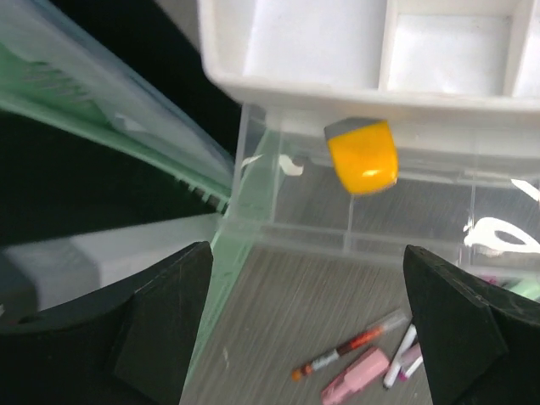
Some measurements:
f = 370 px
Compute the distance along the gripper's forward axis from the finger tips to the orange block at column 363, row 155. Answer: 10.0 cm
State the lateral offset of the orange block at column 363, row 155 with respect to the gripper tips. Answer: 3.8 cm to the right
